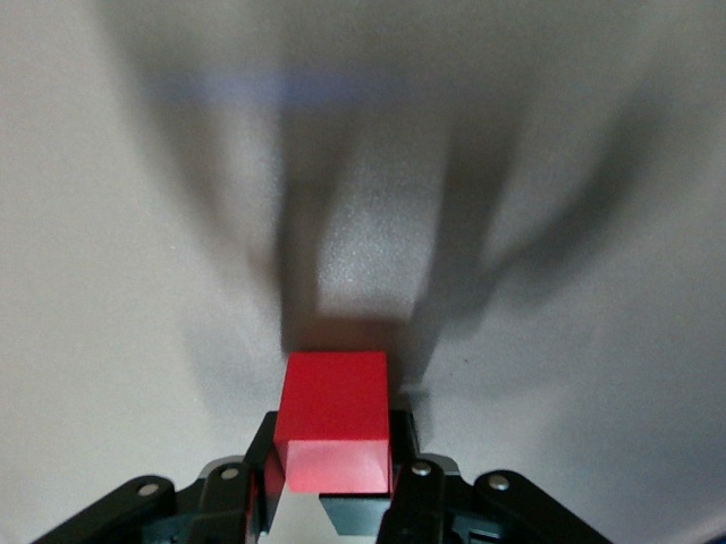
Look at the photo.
In reality, the red cube is 34 mm wide.
